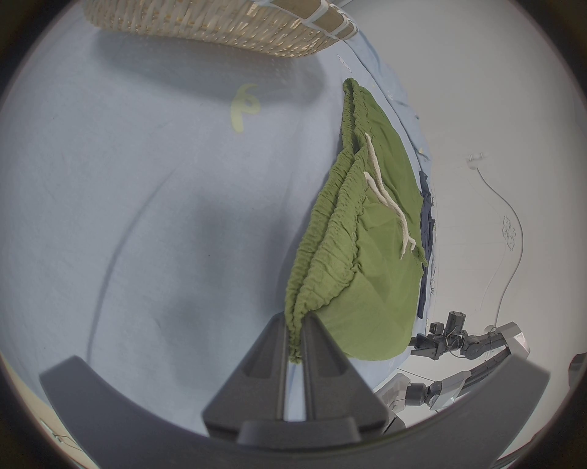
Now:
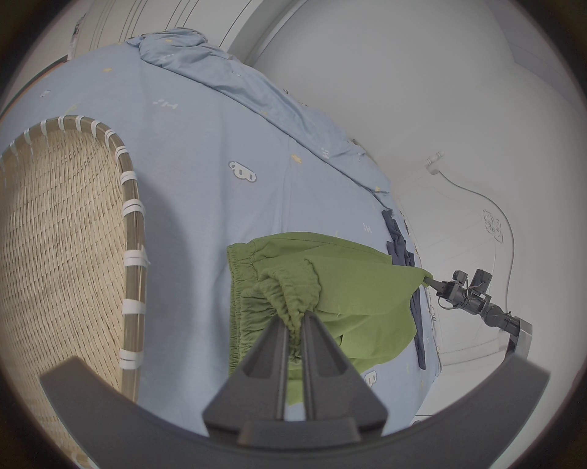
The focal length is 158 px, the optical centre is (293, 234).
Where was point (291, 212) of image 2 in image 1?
hidden
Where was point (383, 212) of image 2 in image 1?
[420, 173]
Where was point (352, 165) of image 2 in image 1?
[407, 118]
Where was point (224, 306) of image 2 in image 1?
[339, 103]
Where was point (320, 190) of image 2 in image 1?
[385, 111]
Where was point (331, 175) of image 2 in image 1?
[391, 113]
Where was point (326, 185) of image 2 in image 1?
[388, 113]
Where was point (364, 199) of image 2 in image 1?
[410, 149]
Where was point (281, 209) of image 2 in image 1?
hidden
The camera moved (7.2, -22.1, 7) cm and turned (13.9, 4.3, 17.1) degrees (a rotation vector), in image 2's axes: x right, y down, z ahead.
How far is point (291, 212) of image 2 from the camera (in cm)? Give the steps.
Match in image 1: hidden, so can't triangulate
Estimated depth ≈ 28.4 cm
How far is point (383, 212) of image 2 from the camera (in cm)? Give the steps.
Match in image 1: (420, 173)
Lens distortion: too large to triangulate
Estimated depth ≈ 71.2 cm
